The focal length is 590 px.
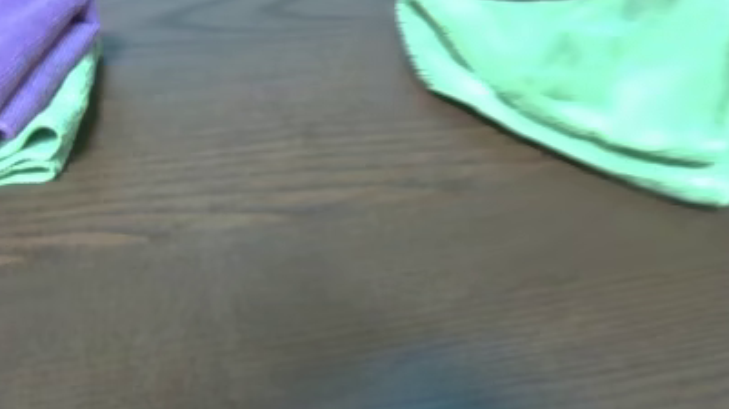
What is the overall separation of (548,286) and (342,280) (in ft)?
0.326

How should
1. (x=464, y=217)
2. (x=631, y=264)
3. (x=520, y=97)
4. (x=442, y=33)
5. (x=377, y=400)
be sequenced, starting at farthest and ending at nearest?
1. (x=442, y=33)
2. (x=520, y=97)
3. (x=464, y=217)
4. (x=631, y=264)
5. (x=377, y=400)

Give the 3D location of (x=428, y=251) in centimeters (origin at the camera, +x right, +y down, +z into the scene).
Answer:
(3.2, 2.4, 30.0)

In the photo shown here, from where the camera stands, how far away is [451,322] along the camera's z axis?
0.268m

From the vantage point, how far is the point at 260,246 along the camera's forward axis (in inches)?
12.01

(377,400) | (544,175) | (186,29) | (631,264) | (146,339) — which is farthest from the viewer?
(186,29)

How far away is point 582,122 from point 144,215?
25.2 centimetres

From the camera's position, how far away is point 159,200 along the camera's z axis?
1.087 ft

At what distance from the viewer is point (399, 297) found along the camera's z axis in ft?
0.916

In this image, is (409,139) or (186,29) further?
(186,29)

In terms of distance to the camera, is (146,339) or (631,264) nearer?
(146,339)

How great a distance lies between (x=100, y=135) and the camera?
0.378 meters

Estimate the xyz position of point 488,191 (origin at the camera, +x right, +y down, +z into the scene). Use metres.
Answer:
(0.069, -0.007, 0.333)

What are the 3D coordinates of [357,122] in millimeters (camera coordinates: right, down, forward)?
(-5, -51, 382)

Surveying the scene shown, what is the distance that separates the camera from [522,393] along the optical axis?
24.1 cm

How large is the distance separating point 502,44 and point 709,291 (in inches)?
8.06

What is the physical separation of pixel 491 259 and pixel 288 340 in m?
0.109

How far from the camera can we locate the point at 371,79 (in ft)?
1.376

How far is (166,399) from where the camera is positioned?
24.2cm

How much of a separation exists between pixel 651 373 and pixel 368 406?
122 millimetres

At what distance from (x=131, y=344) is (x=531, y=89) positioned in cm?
26.8

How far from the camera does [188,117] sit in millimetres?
390

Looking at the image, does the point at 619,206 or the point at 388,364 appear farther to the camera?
the point at 619,206
